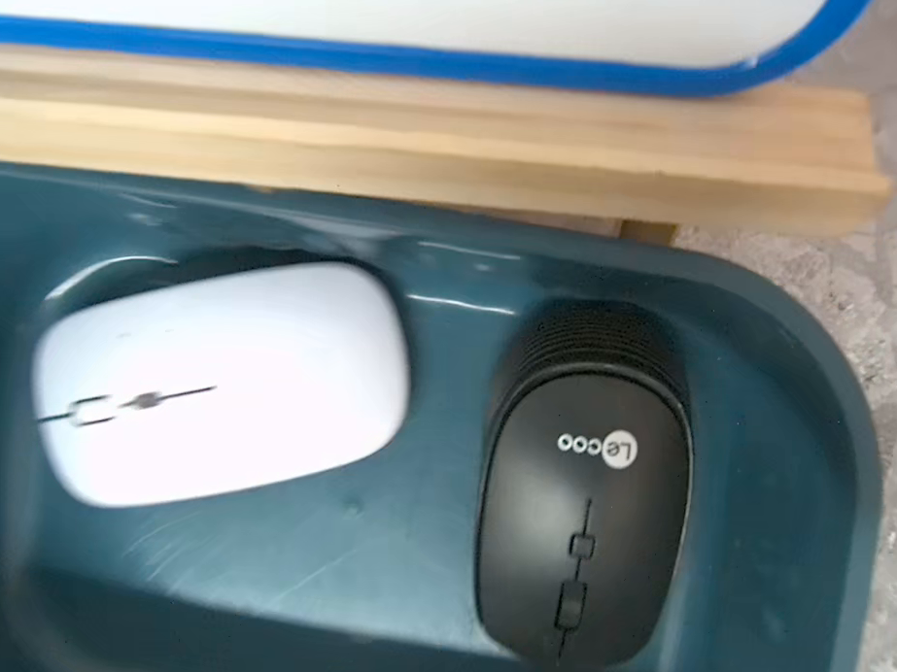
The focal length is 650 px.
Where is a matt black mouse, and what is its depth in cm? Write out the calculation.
Pixel: (586, 429)
Endpoints: (485, 475), (687, 496)
Apparent size = √((687 − 485)² + (496 − 475)²) = 203 px
Physical size ≈ 5.7 cm
Distance from the camera = focal length × physical size / apparent size = 650 × 5.7 / 203 = 18.3 cm
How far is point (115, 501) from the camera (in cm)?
19.5
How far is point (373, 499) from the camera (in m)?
0.210
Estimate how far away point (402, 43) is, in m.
0.116
